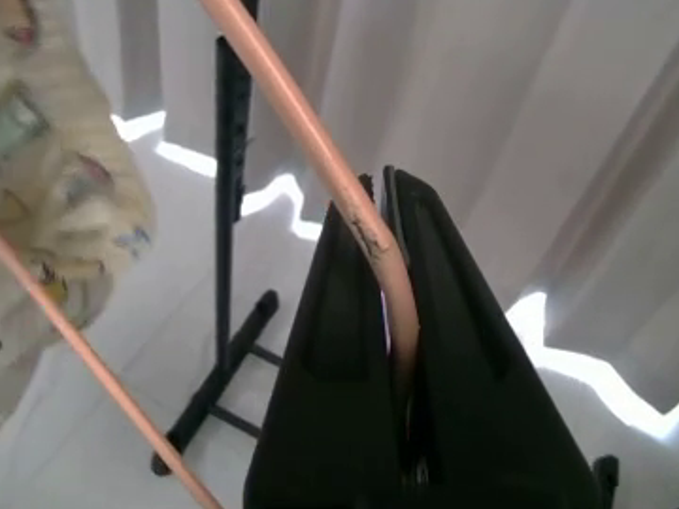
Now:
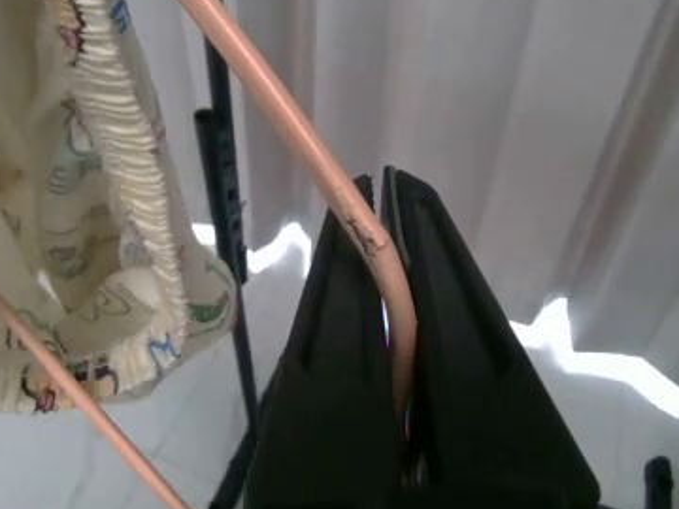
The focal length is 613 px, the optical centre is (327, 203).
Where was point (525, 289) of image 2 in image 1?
[505, 276]
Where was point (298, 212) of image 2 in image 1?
[295, 165]
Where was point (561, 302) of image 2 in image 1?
[539, 297]
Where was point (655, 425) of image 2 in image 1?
[609, 427]
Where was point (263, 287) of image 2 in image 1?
[252, 230]
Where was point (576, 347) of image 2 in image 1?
[546, 343]
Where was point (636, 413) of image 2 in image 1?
[593, 414]
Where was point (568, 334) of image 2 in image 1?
[541, 329]
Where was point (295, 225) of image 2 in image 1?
[289, 176]
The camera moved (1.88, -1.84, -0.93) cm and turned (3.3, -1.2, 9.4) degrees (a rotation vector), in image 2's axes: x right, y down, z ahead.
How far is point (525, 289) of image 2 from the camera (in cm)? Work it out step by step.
In image 1: (505, 276)
Lens distortion: small
Corrected for the turn = (505, 276) rotated by (-3.3, 1.2, -9.4) degrees = (533, 281)
Shift in x = 533 - 525 = 8 px, too small to triangulate
Depth by eye ≈ 127.3 cm
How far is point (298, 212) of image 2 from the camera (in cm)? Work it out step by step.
In image 1: (295, 165)
Lens distortion: small
Corrected for the turn = (295, 165) rotated by (-3.3, 1.2, -9.4) degrees = (305, 205)
Shift in x = 305 - 298 = 7 px, too small to triangulate
Depth by eye ≈ 140.5 cm
